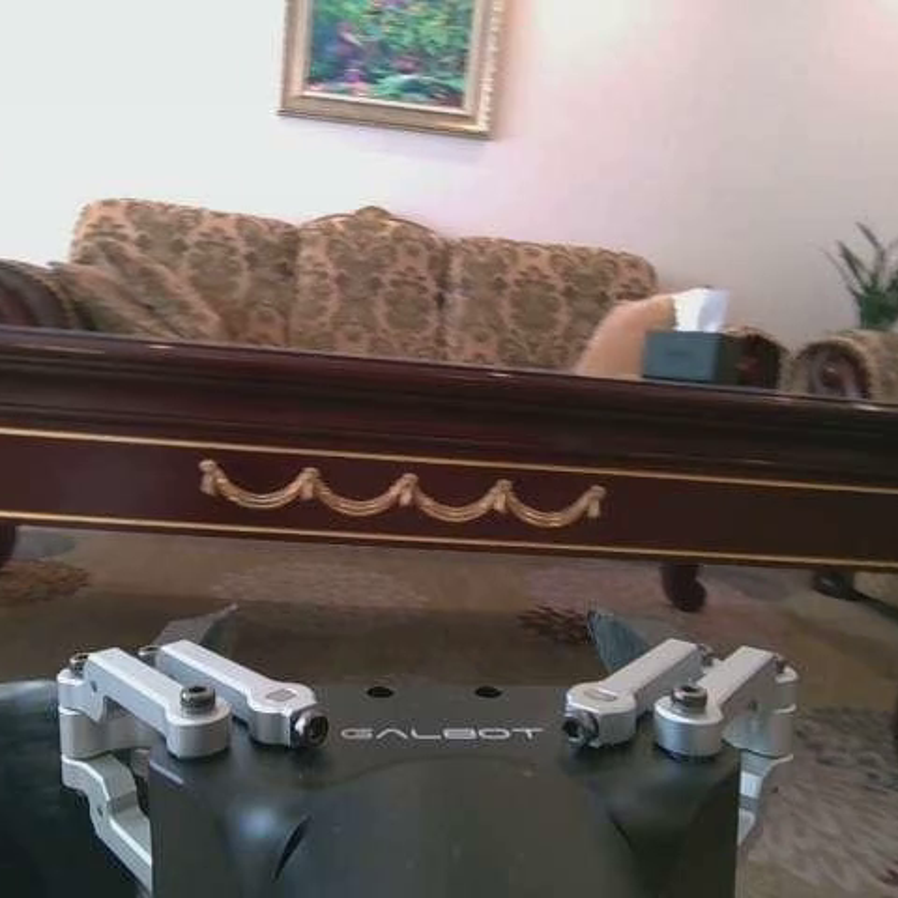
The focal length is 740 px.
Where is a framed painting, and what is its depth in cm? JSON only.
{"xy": [399, 64], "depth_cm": 270.3}
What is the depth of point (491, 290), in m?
2.527
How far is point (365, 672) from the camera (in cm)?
119.0
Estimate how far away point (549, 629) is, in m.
1.444
